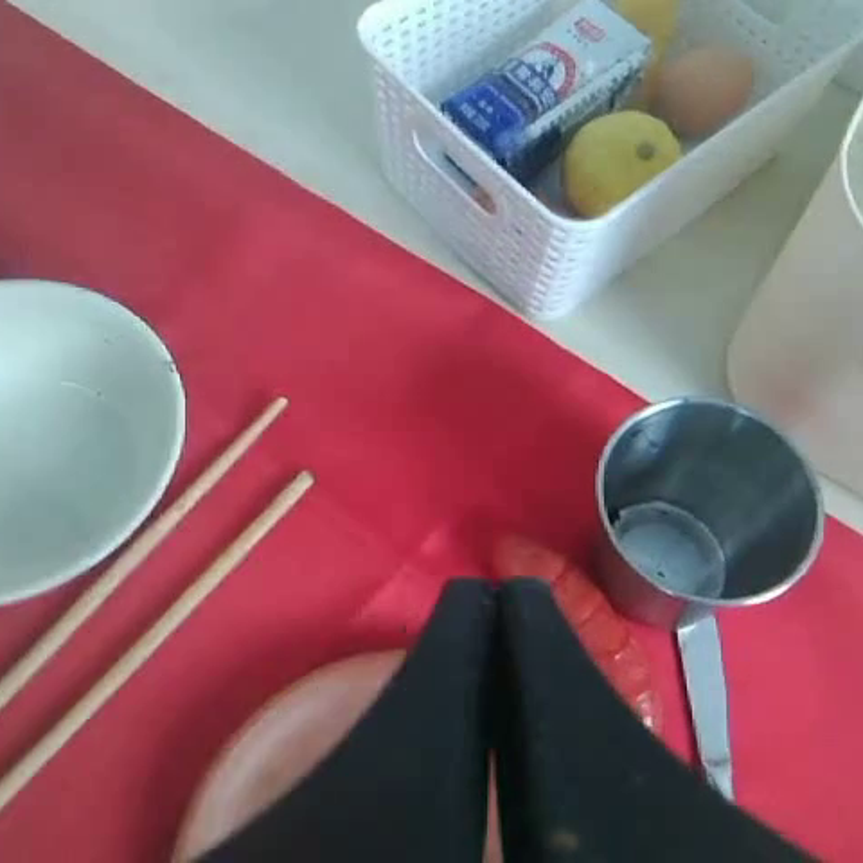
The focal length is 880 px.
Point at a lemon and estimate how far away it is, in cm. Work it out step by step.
Pixel: (619, 151)
Opposite edges: (564, 190), (662, 120)
Size in pixels = √((662 − 564)² + (190 − 120)²) = 120 px
Physical size ≈ 5.4 cm
Distance from the camera = focal length × physical size ÷ size in pixels = 880 × 5.4 ÷ 120 = 39.6 cm
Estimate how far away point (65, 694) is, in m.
0.326
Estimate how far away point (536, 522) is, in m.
0.375
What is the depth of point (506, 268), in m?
0.408
